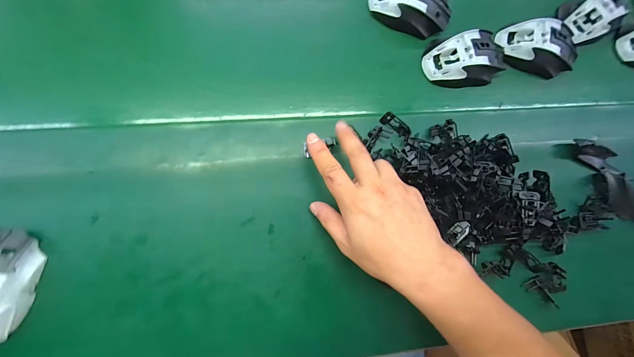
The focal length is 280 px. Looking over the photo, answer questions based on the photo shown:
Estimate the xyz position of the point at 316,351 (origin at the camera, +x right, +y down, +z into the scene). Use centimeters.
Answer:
(-0.1, 20.5, 33.0)

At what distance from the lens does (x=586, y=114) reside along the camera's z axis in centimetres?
41.5

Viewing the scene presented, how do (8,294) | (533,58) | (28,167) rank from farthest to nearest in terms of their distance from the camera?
(533,58), (28,167), (8,294)

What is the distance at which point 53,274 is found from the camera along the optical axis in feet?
1.042

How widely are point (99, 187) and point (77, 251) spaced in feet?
0.249

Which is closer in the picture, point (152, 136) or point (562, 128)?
point (152, 136)

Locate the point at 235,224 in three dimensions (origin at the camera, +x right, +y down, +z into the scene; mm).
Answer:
(-100, 57, 342)

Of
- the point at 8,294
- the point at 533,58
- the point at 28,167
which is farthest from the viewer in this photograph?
the point at 533,58

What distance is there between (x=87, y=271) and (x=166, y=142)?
0.567 ft

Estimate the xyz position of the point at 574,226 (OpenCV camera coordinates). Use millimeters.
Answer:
(338, 63, 366)

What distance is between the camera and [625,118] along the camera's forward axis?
42.9 cm

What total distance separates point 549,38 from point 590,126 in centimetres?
15.7

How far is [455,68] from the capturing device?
14.79 inches

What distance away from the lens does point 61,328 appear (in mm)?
310

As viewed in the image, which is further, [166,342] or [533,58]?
[533,58]

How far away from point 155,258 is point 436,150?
373 millimetres

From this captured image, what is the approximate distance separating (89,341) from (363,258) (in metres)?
0.316

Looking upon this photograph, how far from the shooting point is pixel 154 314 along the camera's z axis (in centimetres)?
31.7

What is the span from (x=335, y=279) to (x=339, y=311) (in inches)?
1.48

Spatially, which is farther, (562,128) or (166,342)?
(562,128)

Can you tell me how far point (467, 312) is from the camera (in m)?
0.244

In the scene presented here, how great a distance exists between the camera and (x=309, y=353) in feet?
1.083

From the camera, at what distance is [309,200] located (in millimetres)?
350
